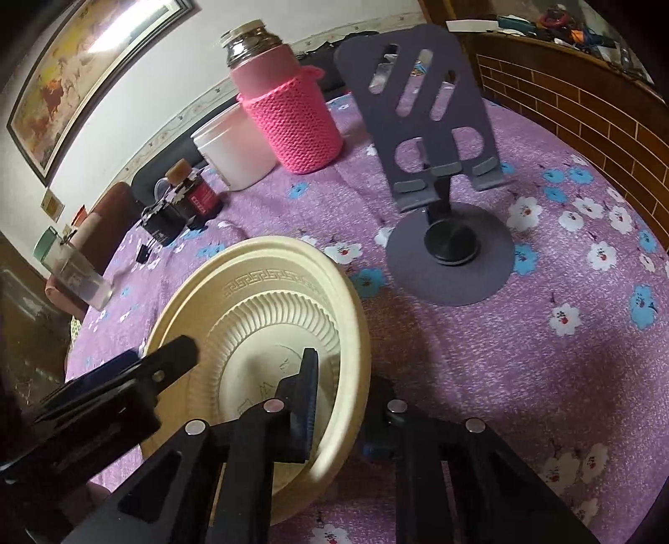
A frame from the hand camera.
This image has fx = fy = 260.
I'm trying to tell which is farther from the camera, the point at column 141, row 373 or the point at column 366, row 224.
Answer:
point at column 366, row 224
Say the depth of the point at column 537, row 305. Measure in cm. Digits only.
Answer:
10.3
Is it the case that the point at column 343, row 487 lies farther from the camera than the point at column 122, row 227? (Y/N)
Answer:
N
How far is the point at column 167, row 125 away from the point at column 366, row 224 in cm? Digits only.
Answer:
176.2
Looking at this photo, what's the depth of the point at column 190, row 131 in cm? Digits only.
Answer:
112.0
How far away does the point at column 167, row 125 sit from the point where this was shot in cm? Digits only.
Answer:
114.7
Please compute the straight-line distance between the point at column 141, row 373 and the point at column 122, row 227. Measure in cm. Digits only.
Answer:
180.1
